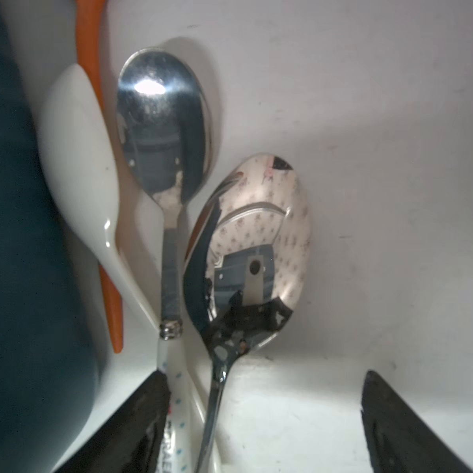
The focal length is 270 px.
[request] Would moving the large polished steel spoon @ x=254, y=229 a bit to the right, as the camera sees it, bring it sideways closer to the smaller steel spoon @ x=164, y=135?
[reply] no
[request] If the image were displayed upside down on a monitor, which of the large polished steel spoon @ x=254, y=229 or the smaller steel spoon @ x=164, y=135 would a viewer see further down the screen?
[reply] the smaller steel spoon
